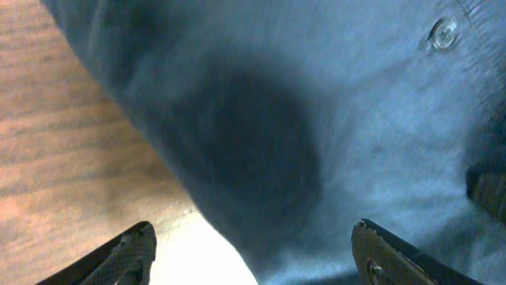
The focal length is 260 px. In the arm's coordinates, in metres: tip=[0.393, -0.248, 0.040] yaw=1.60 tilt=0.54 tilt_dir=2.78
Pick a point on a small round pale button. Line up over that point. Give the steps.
Small round pale button: pixel (444, 33)
Where the gripper would land: (234, 207)
Gap right in the picture: about 0.112 m
Gap up in the picture: about 0.098 m
Picture right, in the arm's axes = (cos(yaw), sin(yaw)) = (cos(1.60), sin(1.60)) = (-0.029, 1.000)
Picture up, in the arm's axes = (-sin(yaw), cos(yaw)) = (-1.000, -0.029)
Move = gap right * picture right + gap up * picture up = 0.112 * (-0.029, 1.000) + 0.098 * (-1.000, -0.029) = (-0.101, 0.109) m
Goal = tip + move = (0.393, -0.248) + (-0.101, 0.109) = (0.292, -0.139) m
Distance to move = sqrt((-0.101)^2 + 0.109^2) = 0.149 m
Lined up before the move (within 0.02 m)? 0.149 >= 0.02, so no
